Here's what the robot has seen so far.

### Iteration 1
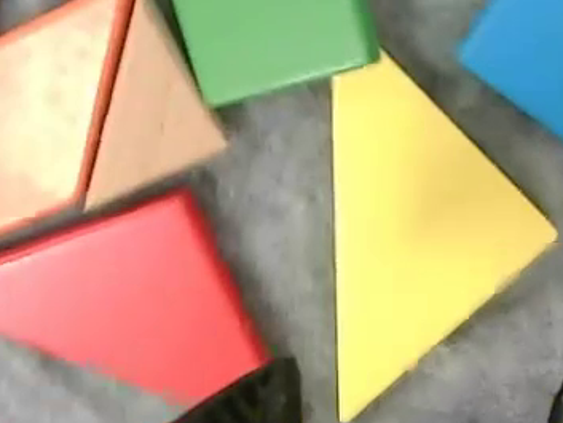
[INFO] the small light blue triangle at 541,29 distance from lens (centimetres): 14
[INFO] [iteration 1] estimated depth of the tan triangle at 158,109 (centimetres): 15

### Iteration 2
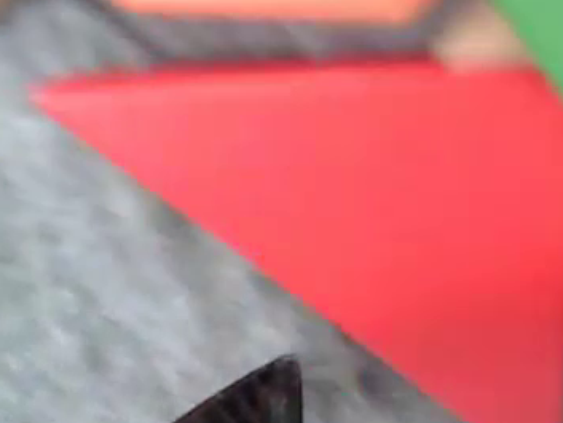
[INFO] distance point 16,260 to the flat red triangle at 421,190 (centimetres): 7
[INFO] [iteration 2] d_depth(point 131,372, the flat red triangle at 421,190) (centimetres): 3
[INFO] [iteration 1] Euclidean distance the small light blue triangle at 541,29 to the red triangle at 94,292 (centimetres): 11
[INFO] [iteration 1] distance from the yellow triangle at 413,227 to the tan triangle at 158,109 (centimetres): 6
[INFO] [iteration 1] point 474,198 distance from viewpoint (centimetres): 16
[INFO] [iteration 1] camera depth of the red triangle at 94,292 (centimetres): 17
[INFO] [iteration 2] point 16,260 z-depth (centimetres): 12
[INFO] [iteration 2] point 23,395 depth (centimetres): 14
